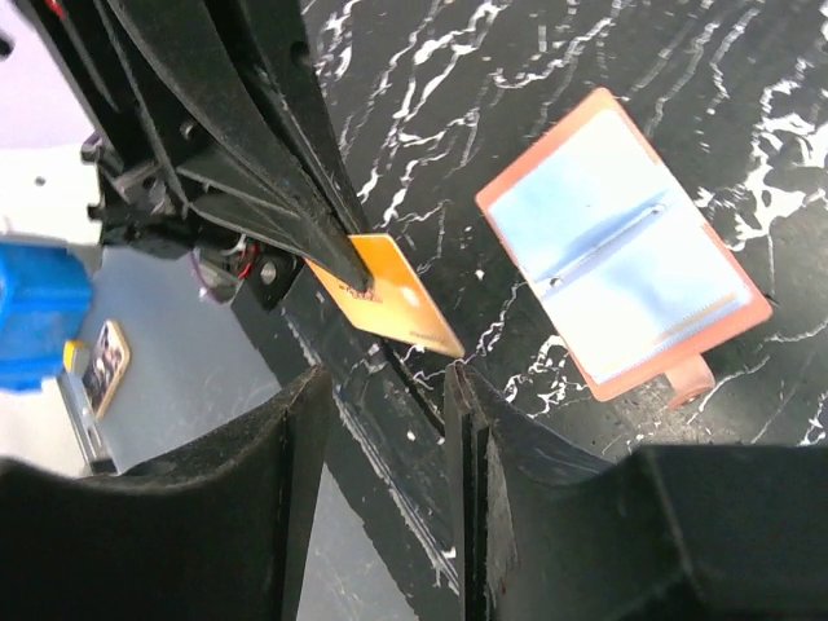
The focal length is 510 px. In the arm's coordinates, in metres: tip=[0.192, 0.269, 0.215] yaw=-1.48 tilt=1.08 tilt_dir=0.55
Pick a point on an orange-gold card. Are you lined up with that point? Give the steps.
Orange-gold card: at (397, 309)
Where the gripper would land if it went straight down: (599, 351)
Gap right in the picture ~ -0.024 m
Gap up in the picture ~ 0.020 m
Picture right, in the arm's axes = (cos(yaw), sin(yaw)) = (cos(-1.48), sin(-1.48)) = (0.091, -0.996)
Picture up, in the arm's axes = (-sin(yaw), cos(yaw)) = (0.996, 0.091)
Move = gap right * picture right + gap up * picture up = -0.024 * (0.091, -0.996) + 0.020 * (0.996, 0.091) = (0.018, 0.026) m
Goal = tip + move = (0.192, 0.269) + (0.018, 0.026) = (0.210, 0.295) m
Distance to move = sqrt(0.018**2 + 0.026**2) = 0.032 m
Lined up (within 0.02 m)? 0.032 >= 0.02, so no
